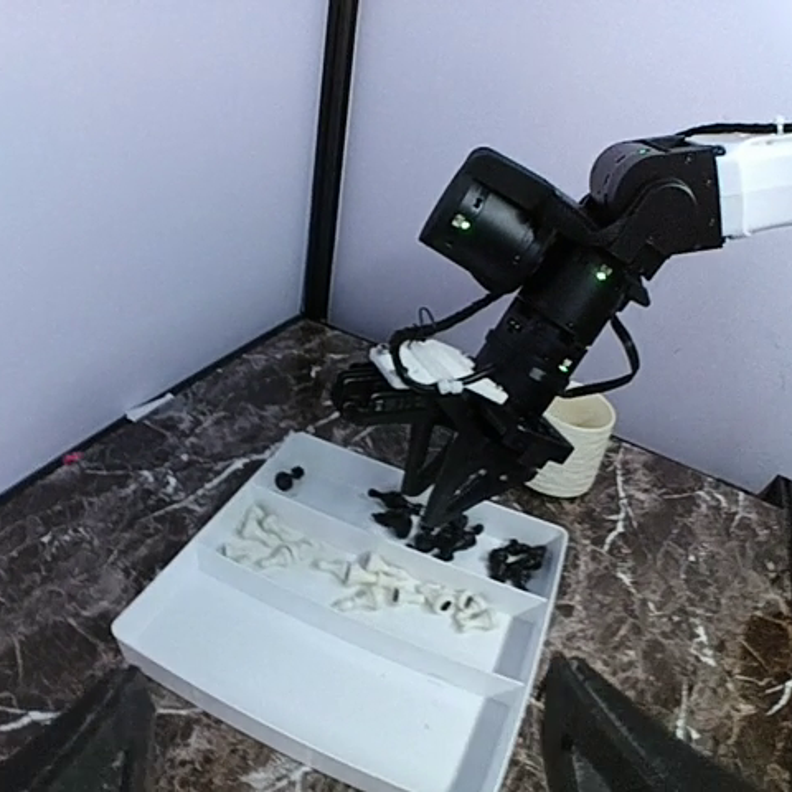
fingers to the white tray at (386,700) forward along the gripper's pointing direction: 172 millimetres
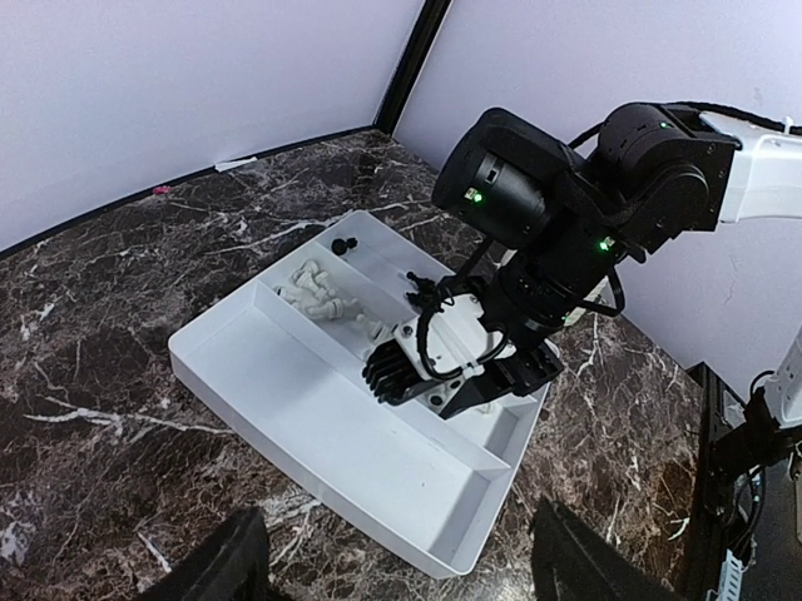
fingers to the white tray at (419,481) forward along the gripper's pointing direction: 169 millimetres
